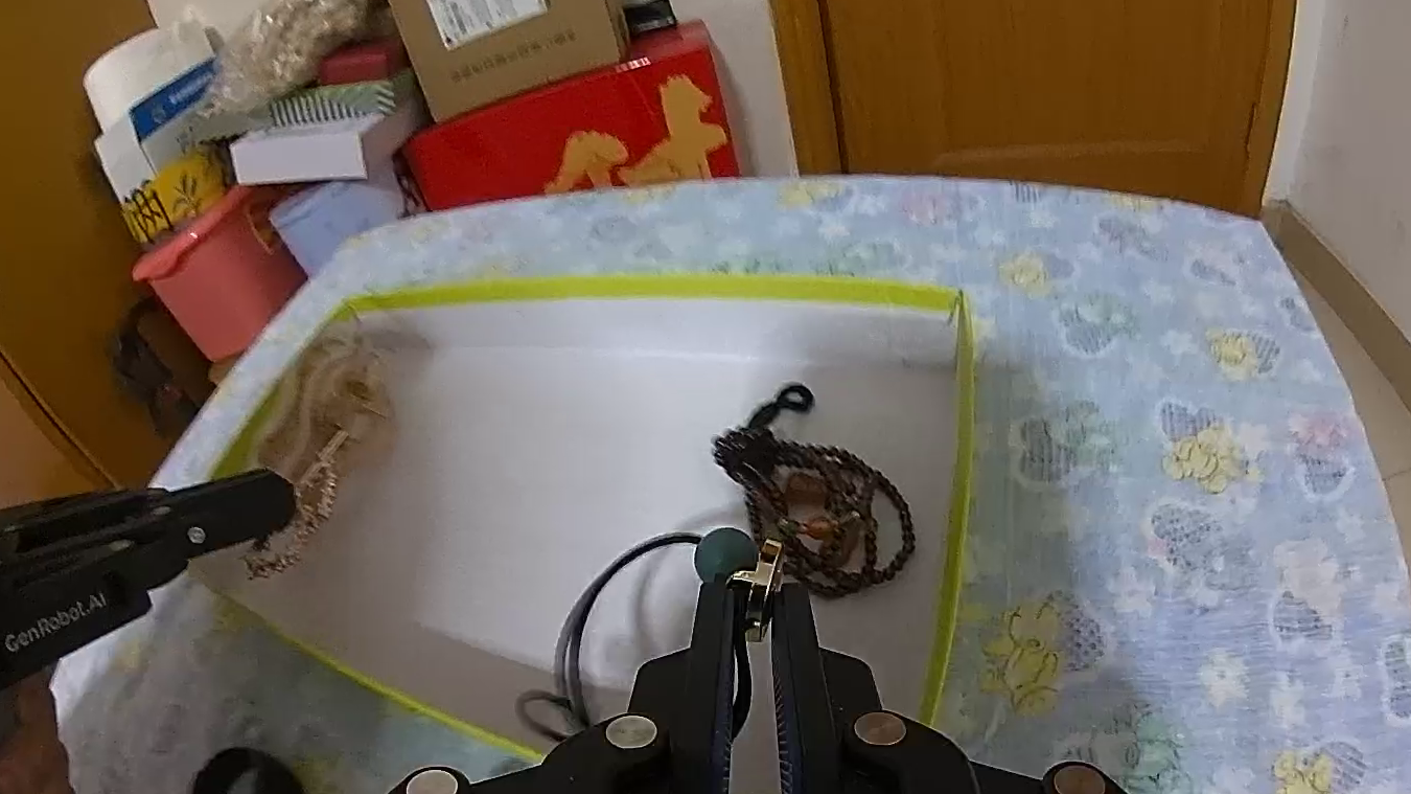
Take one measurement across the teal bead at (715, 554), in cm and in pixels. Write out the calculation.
True span: about 1.3 cm
Edges: (694, 561), (755, 542)
Span in the image = sqrt((755 - 694)^2 + (561 - 542)^2) = 64 px
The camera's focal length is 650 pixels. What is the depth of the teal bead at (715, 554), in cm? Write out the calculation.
Depth = focal length * true span / span in the image = 650 * 1.3 / 64 = 13.2 cm
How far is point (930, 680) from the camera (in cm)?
11.8
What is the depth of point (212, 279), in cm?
60.6
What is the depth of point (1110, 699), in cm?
12.9
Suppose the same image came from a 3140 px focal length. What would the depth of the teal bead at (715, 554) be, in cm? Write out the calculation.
Depth = focal length * true span / span in the image = 3140 * 1.3 / 64 = 63.8 cm
